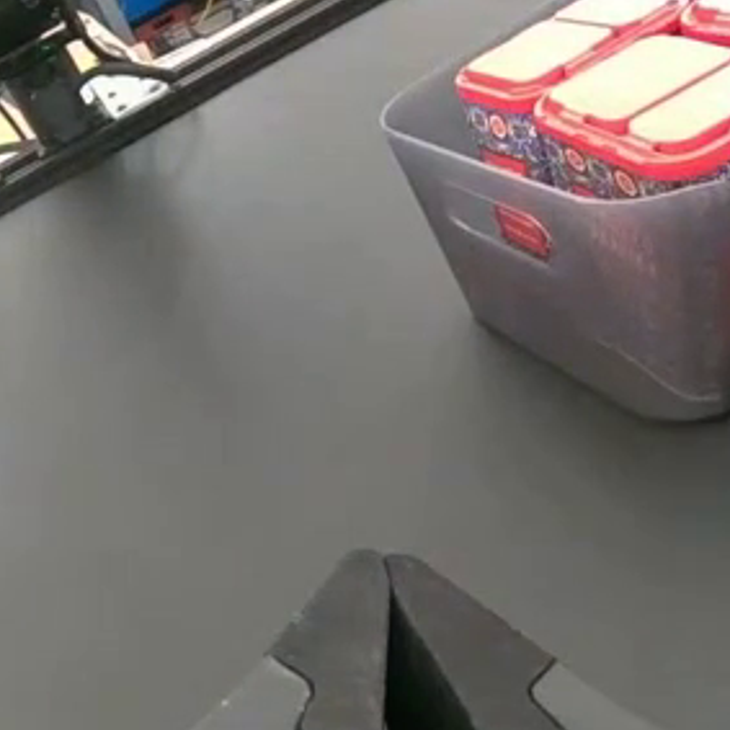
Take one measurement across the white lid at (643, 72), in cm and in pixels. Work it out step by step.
Real size ≈ 4.0 cm
Edge pixels: (572, 112), (701, 41)
Apparent size = √((701 - 572)² + (112 - 41)²) = 147 px
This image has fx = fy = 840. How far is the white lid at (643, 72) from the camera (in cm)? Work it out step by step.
Distance = focal length × real size / apparent size = 840 × 4.0 / 147 = 22.9 cm
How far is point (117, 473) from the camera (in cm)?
34.3
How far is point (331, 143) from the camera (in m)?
0.499
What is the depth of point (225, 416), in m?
0.342
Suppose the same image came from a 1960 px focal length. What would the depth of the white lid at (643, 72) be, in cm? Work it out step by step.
Distance = focal length × real size / apparent size = 1960 × 4.0 / 147 = 53.3 cm
